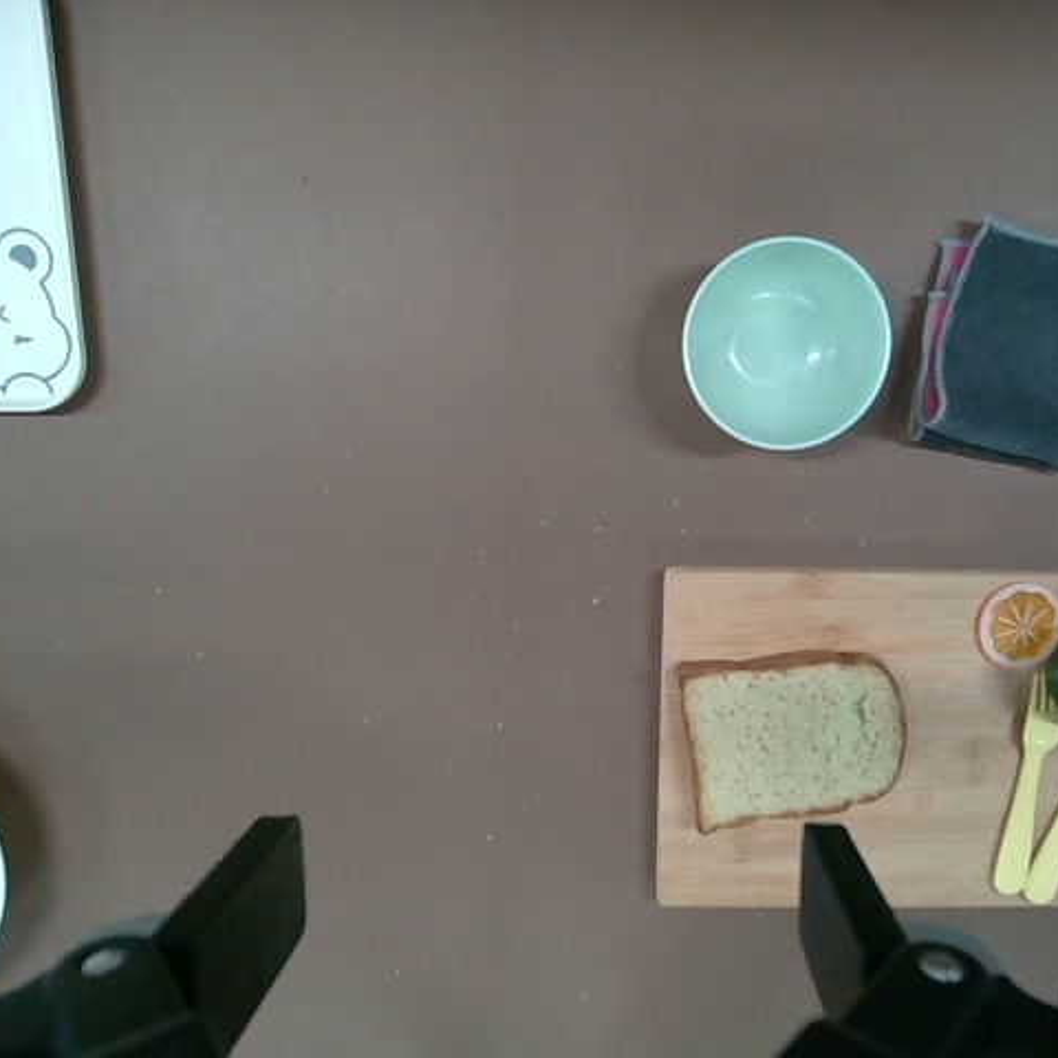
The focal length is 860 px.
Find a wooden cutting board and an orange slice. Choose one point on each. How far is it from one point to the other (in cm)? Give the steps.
Wooden cutting board: at (926, 838), depth ≈ 58.3 cm
Orange slice: at (1019, 618), depth ≈ 55.2 cm
Difference in the image plane ≈ 16.2 cm
Depth difference = 58.3 − 55.2 = 3.1 cm
Distance = √(difference in the image plane² + depth difference²) = √(16.2² + 3.1²) = 16.5 cm
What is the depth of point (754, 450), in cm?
54.9
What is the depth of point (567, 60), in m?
0.51
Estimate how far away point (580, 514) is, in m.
0.56
